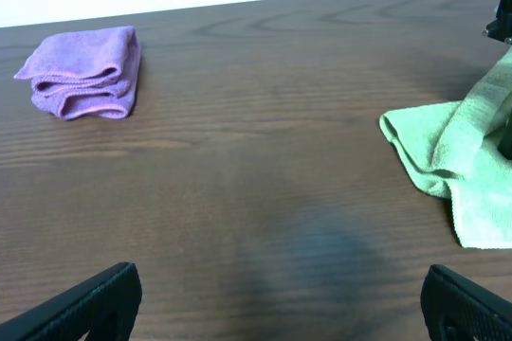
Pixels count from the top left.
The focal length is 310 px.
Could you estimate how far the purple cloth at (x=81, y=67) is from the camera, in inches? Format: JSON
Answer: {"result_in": 13.1}
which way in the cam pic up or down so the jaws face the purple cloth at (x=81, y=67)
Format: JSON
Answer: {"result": "up"}
